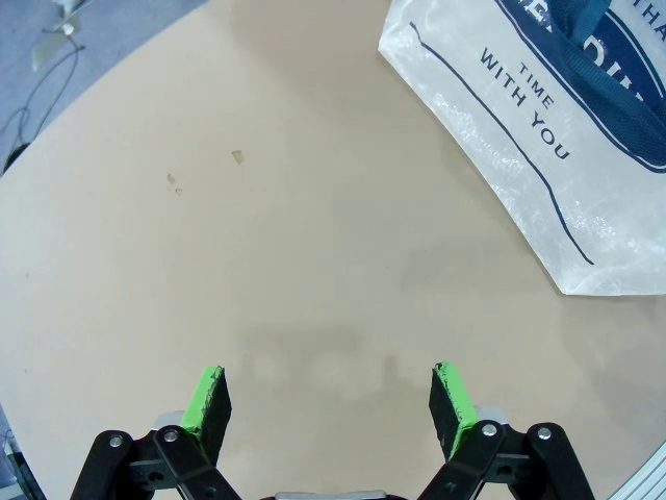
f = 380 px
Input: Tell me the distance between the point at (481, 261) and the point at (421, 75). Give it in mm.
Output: 142mm.
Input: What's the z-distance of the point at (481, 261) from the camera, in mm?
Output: 246mm.
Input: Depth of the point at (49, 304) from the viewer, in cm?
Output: 27.6cm.
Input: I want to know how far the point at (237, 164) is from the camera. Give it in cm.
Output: 27.6cm.
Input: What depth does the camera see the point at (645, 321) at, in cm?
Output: 22.4cm.
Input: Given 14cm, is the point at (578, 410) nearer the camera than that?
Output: No.
